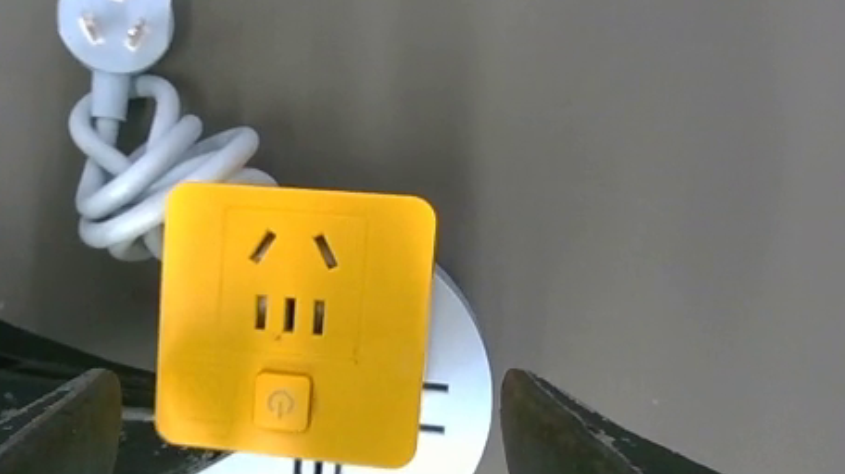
Consider two statements: the yellow cube socket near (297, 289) is to the right of the plug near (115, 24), and the yellow cube socket is to the left of the plug. Which statement holds, the first claim or the second claim?
Answer:
the first claim
To line up the gripper with the plug, which way, right or left, should the plug be moved in the camera's view?
Answer:
right
